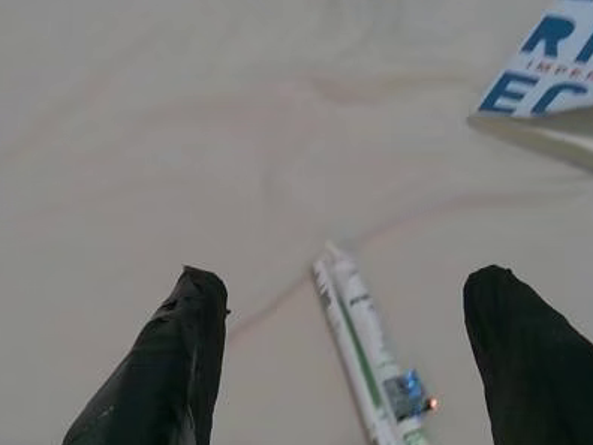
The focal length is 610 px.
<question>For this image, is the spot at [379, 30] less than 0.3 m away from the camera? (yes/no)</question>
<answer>No.</answer>
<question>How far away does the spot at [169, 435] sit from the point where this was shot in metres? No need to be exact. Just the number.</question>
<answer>0.07</answer>
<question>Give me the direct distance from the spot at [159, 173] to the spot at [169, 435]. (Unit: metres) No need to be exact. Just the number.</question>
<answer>0.39</answer>
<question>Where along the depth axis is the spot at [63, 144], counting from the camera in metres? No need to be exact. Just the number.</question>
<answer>0.48</answer>
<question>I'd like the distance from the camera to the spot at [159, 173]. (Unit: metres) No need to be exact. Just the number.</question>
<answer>0.44</answer>
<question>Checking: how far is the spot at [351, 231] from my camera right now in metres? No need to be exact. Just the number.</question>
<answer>0.38</answer>
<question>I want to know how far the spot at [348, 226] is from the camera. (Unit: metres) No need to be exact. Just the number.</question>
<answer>0.38</answer>
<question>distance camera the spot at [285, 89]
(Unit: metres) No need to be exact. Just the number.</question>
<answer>0.46</answer>
